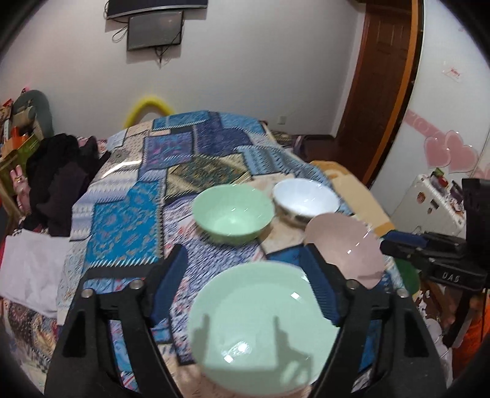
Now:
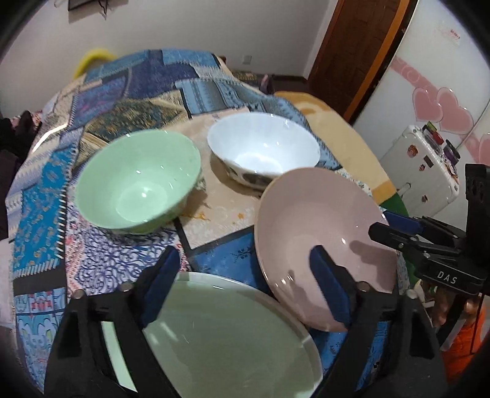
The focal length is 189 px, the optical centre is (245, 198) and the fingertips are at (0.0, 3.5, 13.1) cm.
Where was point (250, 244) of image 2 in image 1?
[298, 253]
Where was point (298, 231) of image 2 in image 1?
[326, 248]
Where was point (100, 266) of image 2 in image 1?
[205, 261]
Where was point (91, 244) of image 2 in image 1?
[193, 249]
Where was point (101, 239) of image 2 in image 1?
[203, 246]
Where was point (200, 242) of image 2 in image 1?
[271, 250]
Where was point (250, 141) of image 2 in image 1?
[298, 197]
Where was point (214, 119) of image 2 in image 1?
[272, 181]
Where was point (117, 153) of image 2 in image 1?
[213, 196]
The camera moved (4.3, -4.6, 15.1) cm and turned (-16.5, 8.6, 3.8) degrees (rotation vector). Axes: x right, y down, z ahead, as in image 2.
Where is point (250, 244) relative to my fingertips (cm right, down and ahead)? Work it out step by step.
Match in image 1: (298, 253)
Lens distortion: too large to triangulate
Depth by eye ≈ 17.6 cm
Right of the camera = (x − centre x) × depth / focal length = (250 − 245) × 17.6 / 189 = 0.5 cm
Down from the camera = (y − centre y) × depth / focal length = (244 − 198) × 17.6 / 189 = 4.3 cm
From the fingertips = (right, down, depth) − fingertips = (0.5, 4.3, 17.6) − (0.0, 3.5, 13.1) = (0.5, 0.8, 4.5) cm
Is that point where the fingertips would close? no
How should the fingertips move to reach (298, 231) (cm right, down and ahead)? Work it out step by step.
Match in image 1: (326, 248)
Lens distortion: too large to triangulate
Depth by eye ≈ 19.0 cm
Right of the camera ≈ 5.6 cm
Down from the camera ≈ 3.5 cm
From the fingertips = (right, down, depth) − fingertips = (5.6, 3.5, 19.0) − (0.0, 3.5, 13.1) = (5.6, 0.0, 5.9) cm
Is that point where the fingertips would close? no
